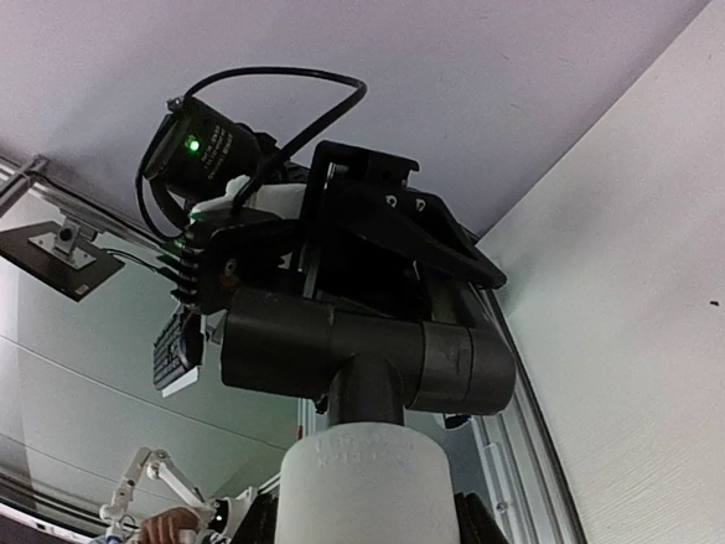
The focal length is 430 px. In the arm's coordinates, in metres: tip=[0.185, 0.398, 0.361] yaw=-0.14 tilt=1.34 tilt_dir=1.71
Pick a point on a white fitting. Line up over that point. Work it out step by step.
White fitting: at (367, 517)
Spot straight below the gripper: (396, 512)
Gap right in the picture ≈ 0.018 m (measured parallel to the ground, though from here the point appears left of the landing spot)
Gap up in the picture ≈ -0.009 m
Picture right, in the arm's axes = (cos(yaw), sin(yaw)) = (cos(-0.14), sin(-0.14)) = (0.990, -0.140)
Picture up, in the arm's axes = (-sin(yaw), cos(yaw)) = (0.140, 0.990)
Move = gap right · picture right + gap up · picture up = 0.018 · (0.990, -0.140) + (-0.009) · (0.140, 0.990) = (0.017, -0.011) m
Target = tip + move = (0.185, 0.398) + (0.017, -0.011) = (0.202, 0.387) m
Length of the move = √(0.017² + (-0.011)²) = 0.02025 m
Already lined up (within 0.02 m)? 0.02025 ≥ 0.02, so no
